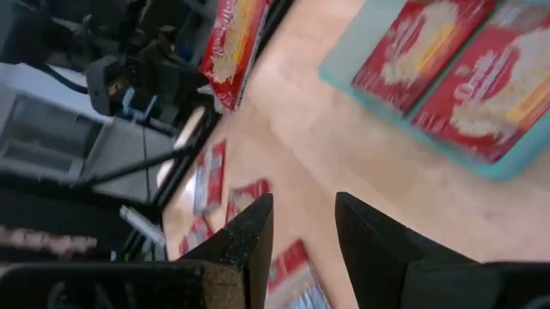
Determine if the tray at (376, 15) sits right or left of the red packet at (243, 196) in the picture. right
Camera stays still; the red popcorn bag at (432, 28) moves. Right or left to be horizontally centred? left
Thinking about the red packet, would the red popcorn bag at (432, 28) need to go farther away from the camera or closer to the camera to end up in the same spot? farther
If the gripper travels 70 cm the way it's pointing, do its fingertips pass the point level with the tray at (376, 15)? yes
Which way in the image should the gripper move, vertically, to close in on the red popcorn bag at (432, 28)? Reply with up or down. up
